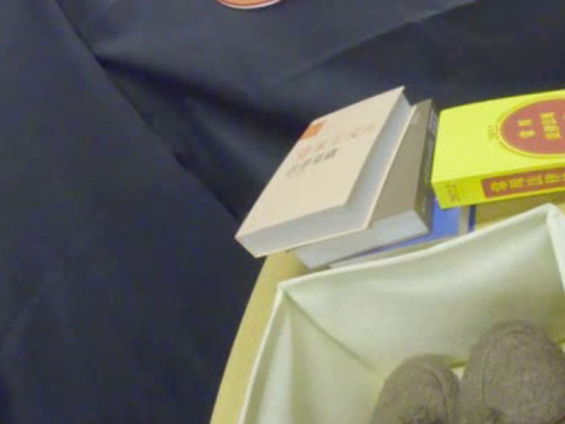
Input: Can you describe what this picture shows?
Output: Several thick books lie beside a pale fabric-like bin holding fuzzy grey-brown objects, with dark cloth spread out on the left and behind.
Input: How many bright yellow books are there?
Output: Just one.
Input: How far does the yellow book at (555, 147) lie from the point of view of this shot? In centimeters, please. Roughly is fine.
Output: 39
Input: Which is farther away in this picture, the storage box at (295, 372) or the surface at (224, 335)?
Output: surface at (224, 335)
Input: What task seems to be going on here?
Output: It looks like items are being sorted or put away around an open bin, though the exact task isn't clear.
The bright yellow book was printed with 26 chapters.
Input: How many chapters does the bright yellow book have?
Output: The bright yellow book has 26 chapters.
